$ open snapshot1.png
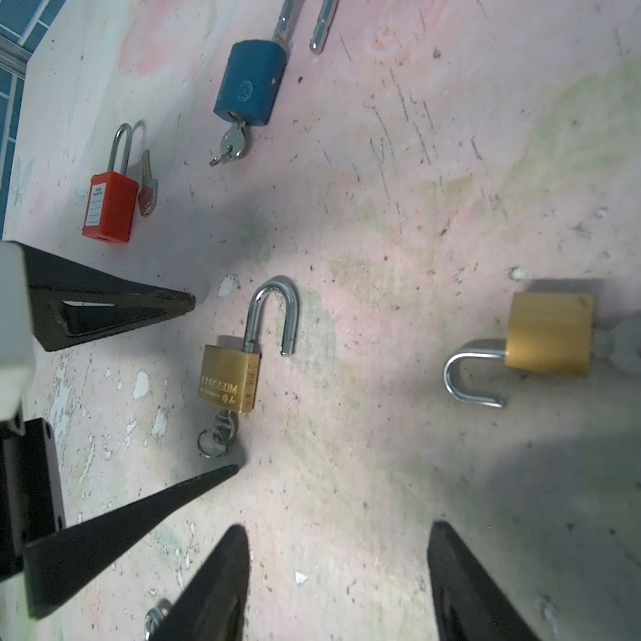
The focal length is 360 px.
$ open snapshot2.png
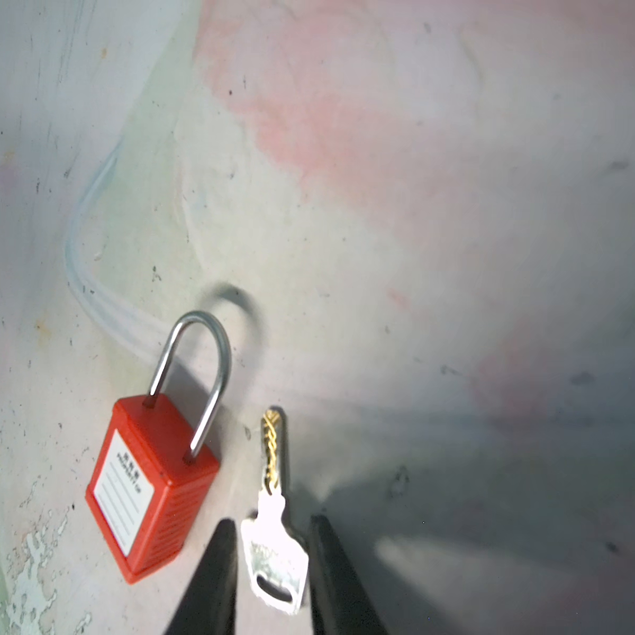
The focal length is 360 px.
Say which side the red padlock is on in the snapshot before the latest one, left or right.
left
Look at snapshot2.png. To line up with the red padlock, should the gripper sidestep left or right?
left
